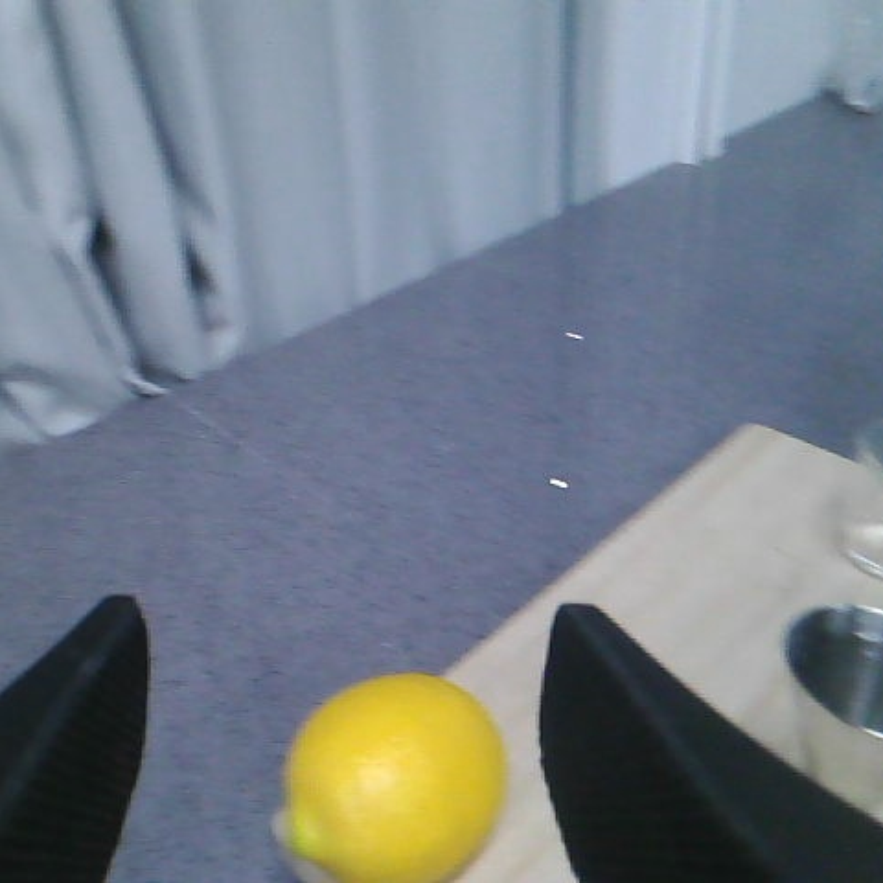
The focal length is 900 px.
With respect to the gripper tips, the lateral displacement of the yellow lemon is 17 mm right.
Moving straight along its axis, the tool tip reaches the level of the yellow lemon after 137 mm.
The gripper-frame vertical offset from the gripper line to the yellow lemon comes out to 139 mm down.
